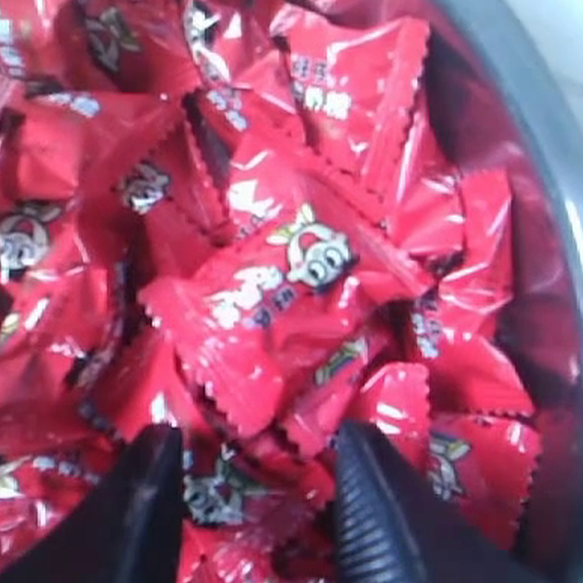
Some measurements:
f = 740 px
**How far forward along the gripper's axis does the red candies at <282, 270> sit relative to the gripper's fingertips? In centimeters, please. Leave out the unit.**
1.6

**what correction lines the end effector up with the red candies at <282, 270>? horizontal and vertical
In centimeters, please.**
0.4 to the right and 2.9 up

